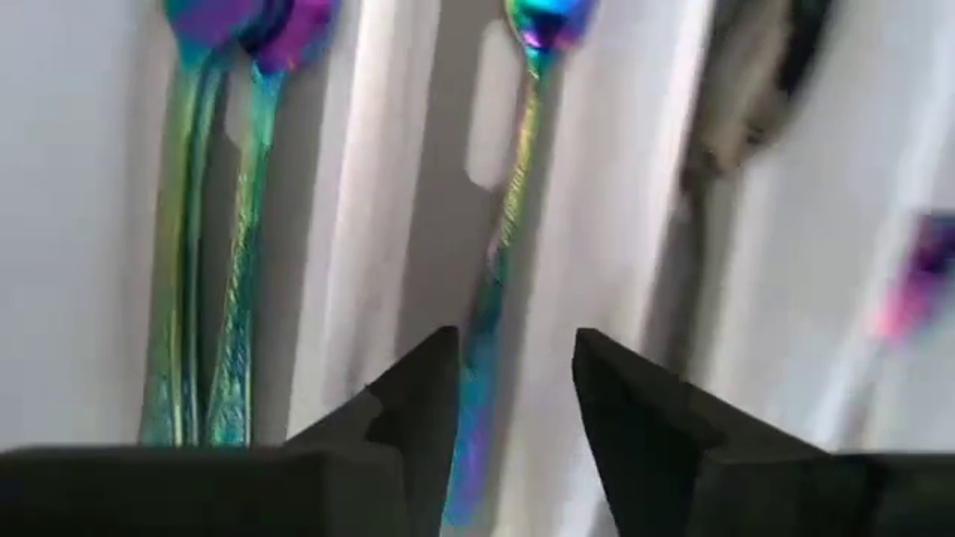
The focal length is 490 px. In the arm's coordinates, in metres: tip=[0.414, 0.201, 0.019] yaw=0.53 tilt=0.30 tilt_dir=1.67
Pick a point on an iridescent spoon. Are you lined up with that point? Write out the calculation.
Iridescent spoon: at (508, 209)
Where the gripper would land: (512, 338)
Gap right in the image ≈ -0.002 m
Gap up in the image ≈ 0.031 m
Image right, in the arm's axes = (cos(yaw), sin(yaw)) = (cos(0.53), sin(0.53)) = (0.863, 0.506)
Image up, in the arm's axes = (-sin(yaw), cos(yaw)) = (-0.506, 0.863)
Move = gap right × image right + gap up × image up = -0.002 × (0.863, 0.506) + 0.031 × (-0.506, 0.863) = (-0.017, 0.026) m
Goal = tip + move = (0.414, 0.201) + (-0.017, 0.026) = (0.397, 0.227) m
Distance to move = √((-0.017)² + 0.026²) = 0.031 m
Lined up (within 0.02 m)? 0.031 ≥ 0.02, so no
